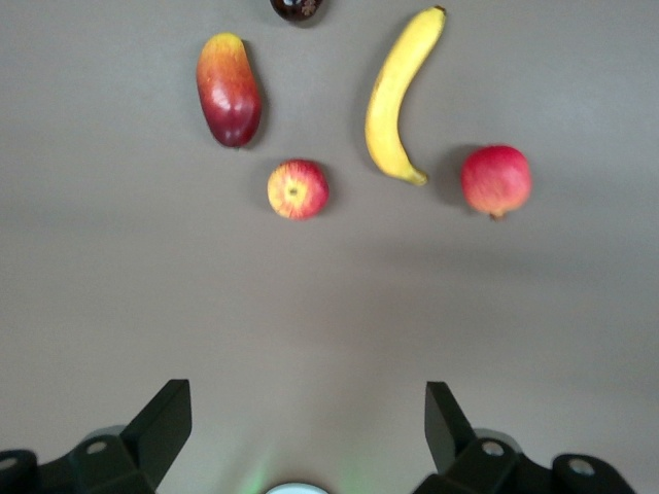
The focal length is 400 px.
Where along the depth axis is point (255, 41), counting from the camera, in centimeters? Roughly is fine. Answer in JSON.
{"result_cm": 46}
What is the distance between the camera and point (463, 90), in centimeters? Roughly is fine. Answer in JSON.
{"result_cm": 47}
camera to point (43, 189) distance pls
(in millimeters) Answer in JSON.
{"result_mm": 529}
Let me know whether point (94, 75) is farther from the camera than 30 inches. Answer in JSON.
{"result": false}
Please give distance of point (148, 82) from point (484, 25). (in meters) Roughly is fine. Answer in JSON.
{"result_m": 0.40}
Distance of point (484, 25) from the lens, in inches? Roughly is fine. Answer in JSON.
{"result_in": 18}
